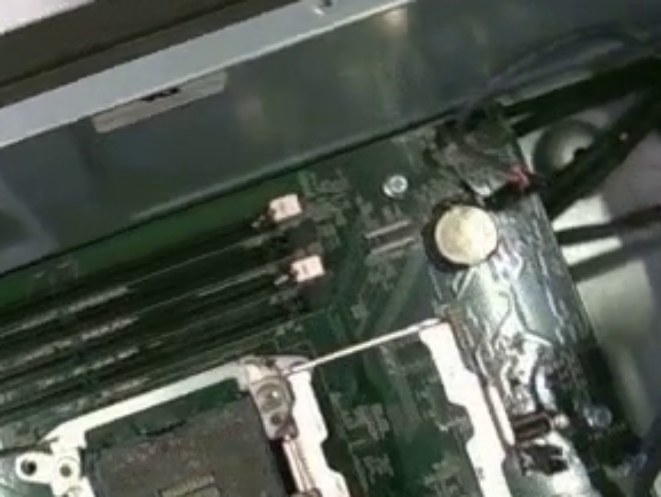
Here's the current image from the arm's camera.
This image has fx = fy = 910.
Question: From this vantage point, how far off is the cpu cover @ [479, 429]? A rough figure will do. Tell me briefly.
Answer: Depth: 26 cm.

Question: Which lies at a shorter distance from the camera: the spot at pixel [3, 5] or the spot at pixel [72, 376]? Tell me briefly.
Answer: The spot at pixel [72, 376], it seems.

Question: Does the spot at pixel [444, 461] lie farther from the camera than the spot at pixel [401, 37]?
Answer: yes

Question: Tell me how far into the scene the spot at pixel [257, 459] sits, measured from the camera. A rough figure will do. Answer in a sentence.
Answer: The camera is 29 cm from the spot at pixel [257, 459].

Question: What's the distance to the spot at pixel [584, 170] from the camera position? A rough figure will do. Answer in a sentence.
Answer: The camera is 33 cm from the spot at pixel [584, 170].

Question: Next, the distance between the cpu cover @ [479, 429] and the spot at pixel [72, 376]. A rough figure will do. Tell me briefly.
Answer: ~13 cm

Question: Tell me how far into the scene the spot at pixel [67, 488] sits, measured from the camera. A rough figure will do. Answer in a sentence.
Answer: That's 28 cm.

